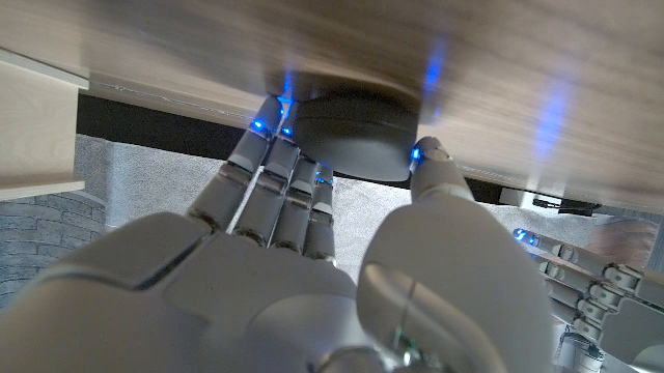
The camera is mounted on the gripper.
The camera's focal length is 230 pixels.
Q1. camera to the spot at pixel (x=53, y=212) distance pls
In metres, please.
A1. 0.454 m.

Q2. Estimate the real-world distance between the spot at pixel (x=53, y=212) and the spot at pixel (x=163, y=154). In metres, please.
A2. 0.230 m.

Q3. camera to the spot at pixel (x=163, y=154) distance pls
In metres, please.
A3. 0.475 m.

